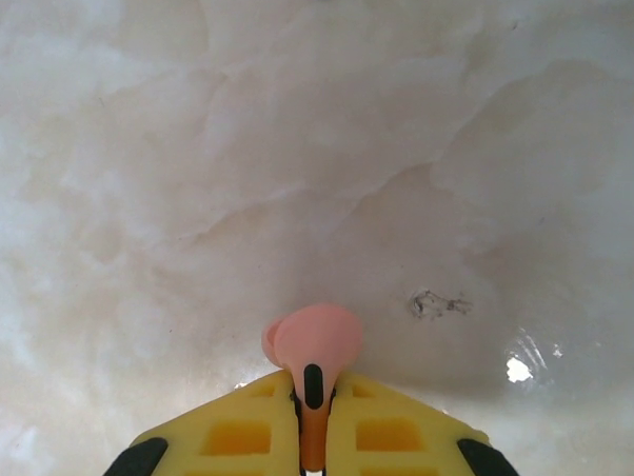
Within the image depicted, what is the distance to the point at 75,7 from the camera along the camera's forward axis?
0.10 meters

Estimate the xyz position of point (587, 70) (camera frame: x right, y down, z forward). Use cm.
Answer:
(5.1, -3.2, 7.8)

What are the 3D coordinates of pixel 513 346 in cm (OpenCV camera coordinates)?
(4.4, 2.4, 9.2)

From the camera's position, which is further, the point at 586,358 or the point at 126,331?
the point at 126,331

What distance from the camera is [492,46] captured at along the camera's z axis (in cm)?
8.1

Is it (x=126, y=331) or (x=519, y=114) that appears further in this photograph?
(x=126, y=331)

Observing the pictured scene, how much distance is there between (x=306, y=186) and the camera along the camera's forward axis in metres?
0.09

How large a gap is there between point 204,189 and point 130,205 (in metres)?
0.02

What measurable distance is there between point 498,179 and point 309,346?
53 mm

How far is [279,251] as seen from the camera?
9.8 cm

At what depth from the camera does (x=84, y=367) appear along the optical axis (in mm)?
117

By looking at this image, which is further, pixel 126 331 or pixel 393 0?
pixel 126 331

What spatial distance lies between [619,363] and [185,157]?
107 mm

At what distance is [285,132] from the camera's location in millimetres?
92

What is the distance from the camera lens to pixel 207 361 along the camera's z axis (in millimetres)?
109

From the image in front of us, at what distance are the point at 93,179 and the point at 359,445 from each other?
0.289 feet

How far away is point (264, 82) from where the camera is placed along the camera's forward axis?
0.297 feet
